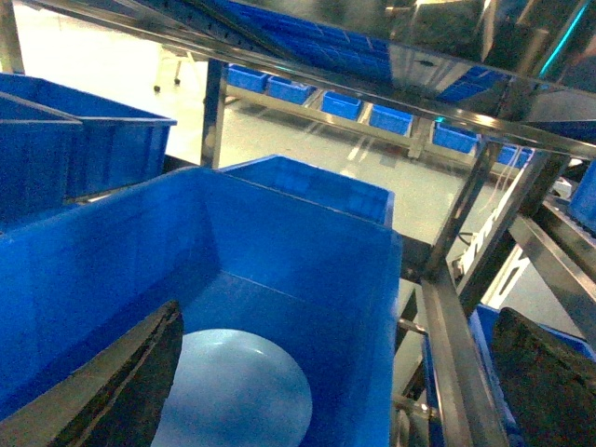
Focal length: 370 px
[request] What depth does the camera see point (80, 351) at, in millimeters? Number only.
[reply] 402
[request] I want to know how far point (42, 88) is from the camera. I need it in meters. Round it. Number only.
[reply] 1.06
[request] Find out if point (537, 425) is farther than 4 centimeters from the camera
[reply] Yes.
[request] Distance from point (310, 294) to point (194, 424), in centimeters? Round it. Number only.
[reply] 27
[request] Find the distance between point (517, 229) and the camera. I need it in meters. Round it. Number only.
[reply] 0.78
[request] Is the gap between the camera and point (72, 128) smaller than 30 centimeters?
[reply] No.
